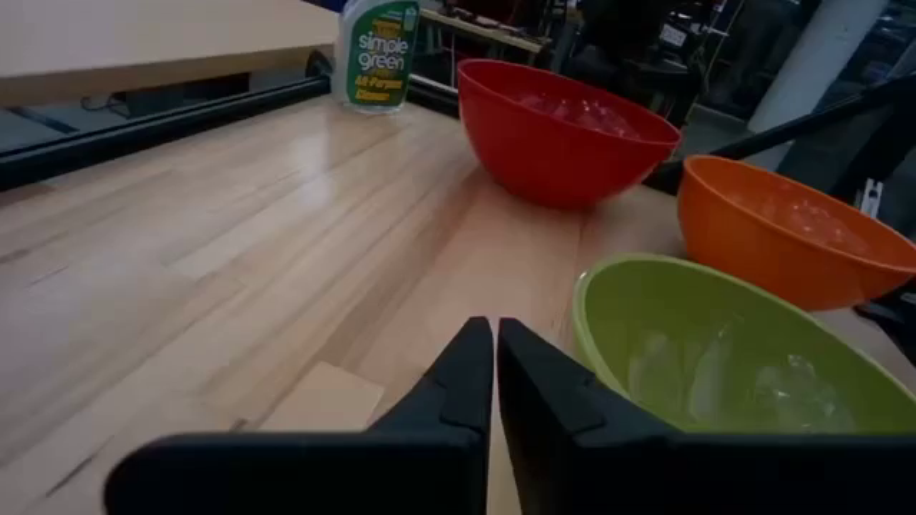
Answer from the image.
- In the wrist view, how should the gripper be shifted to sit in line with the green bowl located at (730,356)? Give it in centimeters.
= right by 16.0, then down by 10.1
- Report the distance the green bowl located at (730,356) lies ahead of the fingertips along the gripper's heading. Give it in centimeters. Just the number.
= 15.8
